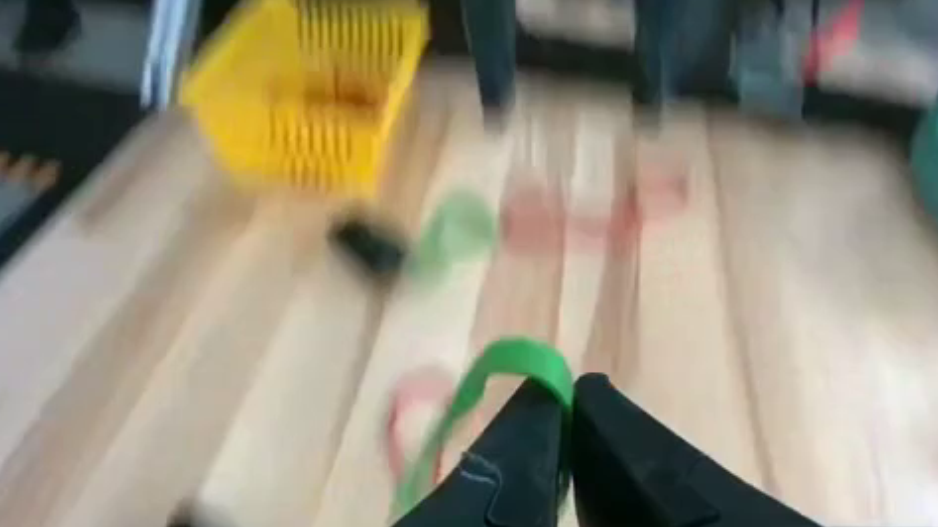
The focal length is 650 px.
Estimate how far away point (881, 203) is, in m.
0.449
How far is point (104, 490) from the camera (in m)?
0.245
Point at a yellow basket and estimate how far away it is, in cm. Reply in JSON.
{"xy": [302, 72], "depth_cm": 45.4}
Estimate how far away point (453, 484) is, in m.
0.068
